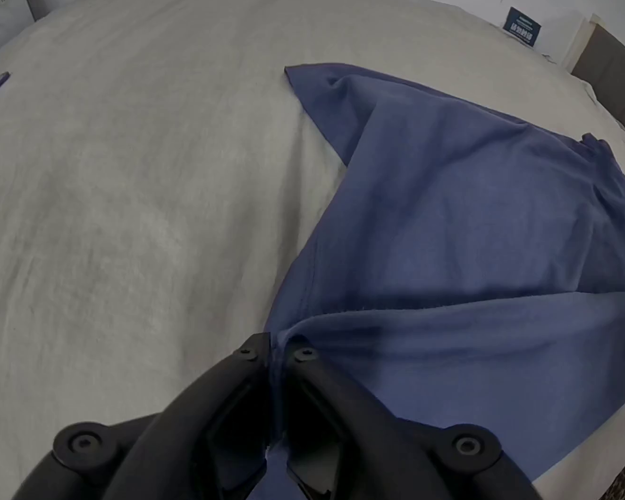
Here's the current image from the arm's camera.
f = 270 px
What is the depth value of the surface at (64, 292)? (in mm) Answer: about 103 millimetres
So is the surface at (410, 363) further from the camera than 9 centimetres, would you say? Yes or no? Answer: yes
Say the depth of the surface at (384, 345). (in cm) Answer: about 12.4 centimetres
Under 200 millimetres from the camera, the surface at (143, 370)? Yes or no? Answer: yes
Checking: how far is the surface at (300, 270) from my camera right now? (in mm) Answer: about 126 millimetres
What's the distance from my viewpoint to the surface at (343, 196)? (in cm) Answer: about 13.8 centimetres
